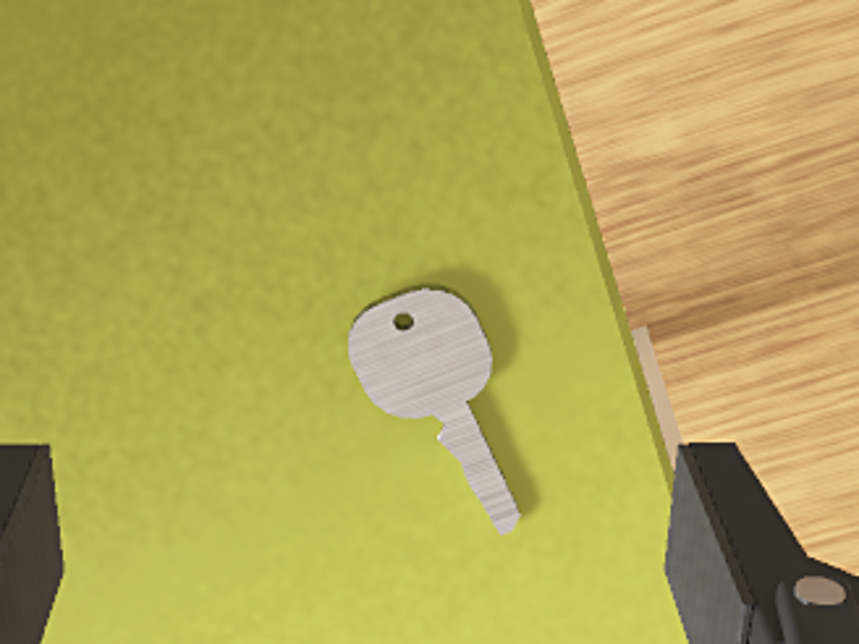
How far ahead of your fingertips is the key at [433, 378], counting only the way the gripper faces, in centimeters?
roughly 10.3 centimeters

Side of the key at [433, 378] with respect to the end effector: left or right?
right

